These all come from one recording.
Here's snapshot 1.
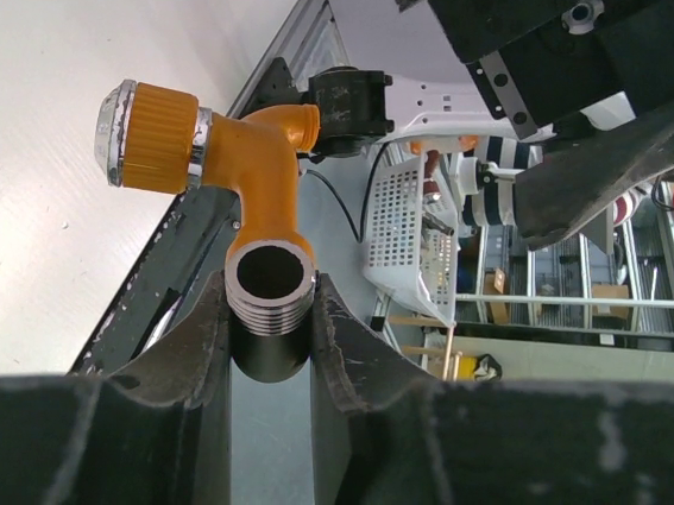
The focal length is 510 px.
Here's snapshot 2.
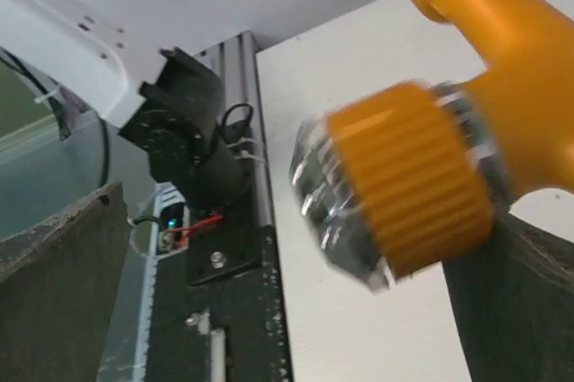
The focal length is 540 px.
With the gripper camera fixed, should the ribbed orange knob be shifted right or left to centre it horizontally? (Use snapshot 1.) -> right
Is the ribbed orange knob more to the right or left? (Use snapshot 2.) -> right
